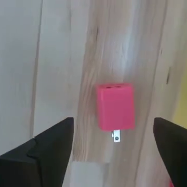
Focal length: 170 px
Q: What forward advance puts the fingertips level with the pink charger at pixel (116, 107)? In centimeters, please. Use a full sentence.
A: Depth-wise, along the approach, the pink charger at pixel (116, 107) lies in front of the fingers by 4 centimeters.
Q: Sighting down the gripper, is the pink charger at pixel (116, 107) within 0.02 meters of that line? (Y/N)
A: Y
